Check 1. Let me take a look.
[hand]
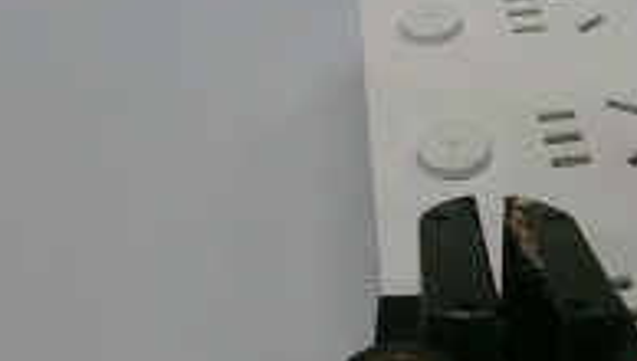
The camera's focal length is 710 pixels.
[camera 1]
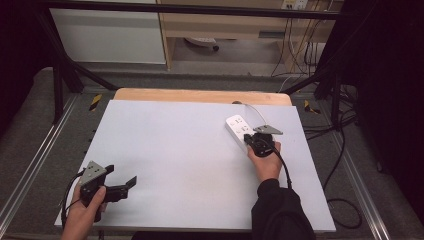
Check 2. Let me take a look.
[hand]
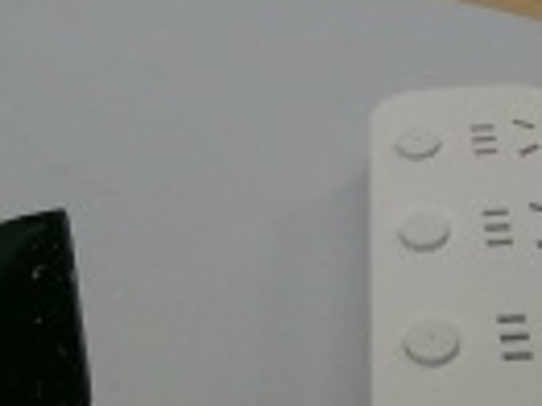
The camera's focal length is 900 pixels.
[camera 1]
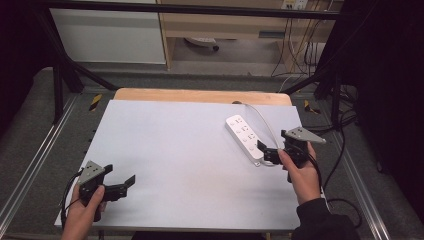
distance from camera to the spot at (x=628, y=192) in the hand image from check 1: 12 cm
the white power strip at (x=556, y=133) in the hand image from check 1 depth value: 13 cm
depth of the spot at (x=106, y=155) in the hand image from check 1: 20 cm
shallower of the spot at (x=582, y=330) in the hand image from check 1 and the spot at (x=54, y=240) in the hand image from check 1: the spot at (x=582, y=330) in the hand image from check 1
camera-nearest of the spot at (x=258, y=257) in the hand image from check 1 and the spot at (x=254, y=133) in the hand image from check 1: the spot at (x=258, y=257) in the hand image from check 1
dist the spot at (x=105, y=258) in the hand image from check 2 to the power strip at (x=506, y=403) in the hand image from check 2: 16 cm
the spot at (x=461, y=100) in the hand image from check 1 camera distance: 15 cm
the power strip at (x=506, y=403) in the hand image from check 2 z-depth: 21 cm
